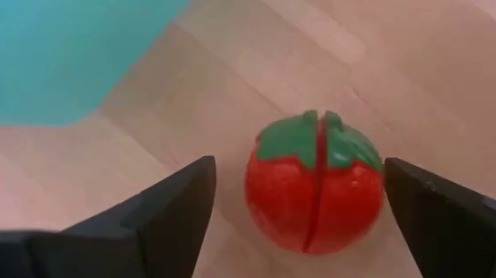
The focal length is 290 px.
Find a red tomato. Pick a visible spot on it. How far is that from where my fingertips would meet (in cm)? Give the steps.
Where the fingertips would meet: at (305, 172), depth ≈ 10.9 cm
Red tomato: at (314, 186), depth ≈ 7.9 cm
Ahead = object depth − fingertip depth = 7.9 − 10.9 = -3.0 cm
Right of the fingertips ≈ 0.0 cm
Down from the fingertips ≈ -0.1 cm
Straight-line distance = √(ahead² + right² + down²) = √((-3.0)² + 0.0² + (-0.1)²) = 3.0 cm
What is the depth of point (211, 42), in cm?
12.8
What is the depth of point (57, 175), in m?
0.119
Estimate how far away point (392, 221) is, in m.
0.117
